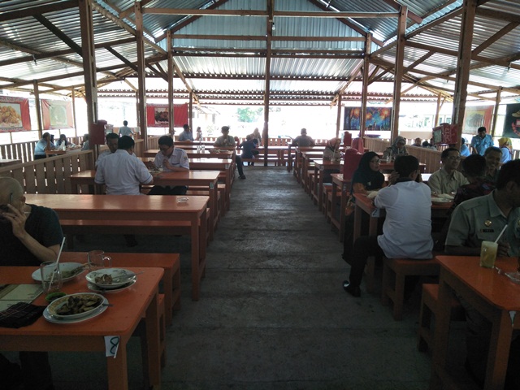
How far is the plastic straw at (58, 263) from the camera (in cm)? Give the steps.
Edges: (65, 237), (49, 289)
Real size ≈ 25.5 cm
Size in the image = sqrt((65 - 49)^2 + (289 - 237)^2) = 54 px
Focal length ≈ 380 px
Distance from the camera = focal length * real size / size in the image = 380 * 25.5 / 54 = 179.4 cm
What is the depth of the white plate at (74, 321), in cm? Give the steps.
Edges: (42, 315), (110, 305)
Real size ≈ 27.0 cm
Size in the image = sqrt((110 - 42)^2 + (315 - 305)^2) = 69 px
Distance from the camera = focal length * real size / size in the image = 380 * 27.0 / 69 = 148.7 cm
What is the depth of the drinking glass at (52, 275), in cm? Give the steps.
Edges: (51, 261), (51, 292)
Real size ≈ 14.7 cm
Size in the image = 292 - 261 = 31 px
Distance from the camera = focal length * real size / size in the image = 380 * 14.7 / 31 = 180.2 cm
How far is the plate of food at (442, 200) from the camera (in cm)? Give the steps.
Edges: (431, 199), (453, 199)
Real size ≈ 20.6 cm
Size in the image = 453 - 431 = 22 px
Distance from the camera = focal length * real size / size in the image = 380 * 20.6 / 22 = 355.8 cm
